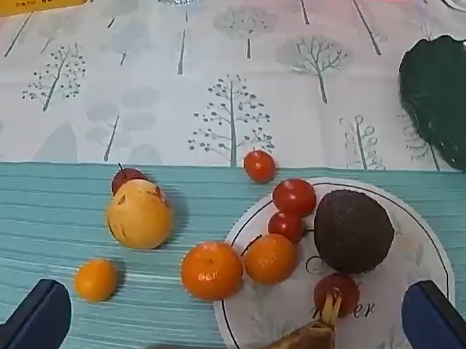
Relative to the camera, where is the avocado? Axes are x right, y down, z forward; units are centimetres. (9.0, 4.3, 28.0)
